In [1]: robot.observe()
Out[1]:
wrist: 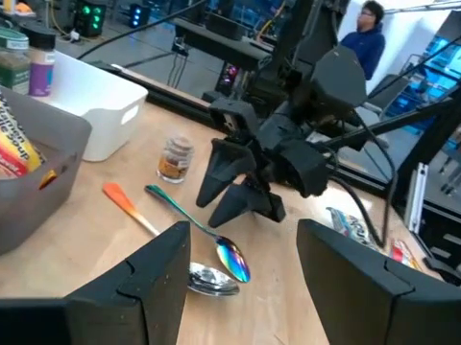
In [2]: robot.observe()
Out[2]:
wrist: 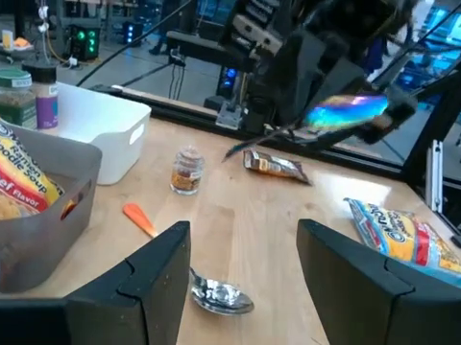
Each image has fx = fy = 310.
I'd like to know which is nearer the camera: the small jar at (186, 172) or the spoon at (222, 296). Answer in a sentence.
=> It's the spoon.
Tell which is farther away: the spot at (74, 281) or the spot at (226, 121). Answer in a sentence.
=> My answer is the spot at (226, 121).
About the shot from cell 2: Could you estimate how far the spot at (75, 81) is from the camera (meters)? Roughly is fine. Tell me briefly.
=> About 3.33 metres from the camera.
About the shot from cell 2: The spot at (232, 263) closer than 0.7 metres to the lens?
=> yes
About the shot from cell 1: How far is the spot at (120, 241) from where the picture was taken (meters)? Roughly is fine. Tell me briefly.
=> Somewhere near 0.30 metres.
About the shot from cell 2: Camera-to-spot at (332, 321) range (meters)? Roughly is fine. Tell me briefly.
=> 0.08 metres or so.
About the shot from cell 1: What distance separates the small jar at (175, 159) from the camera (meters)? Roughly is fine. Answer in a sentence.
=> I'd estimate 0.41 metres.
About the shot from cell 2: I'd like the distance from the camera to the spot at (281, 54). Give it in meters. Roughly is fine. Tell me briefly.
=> Somewhere near 0.26 metres.
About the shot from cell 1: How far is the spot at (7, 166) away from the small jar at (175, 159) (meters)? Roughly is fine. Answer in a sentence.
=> The distance is about 0.20 metres.
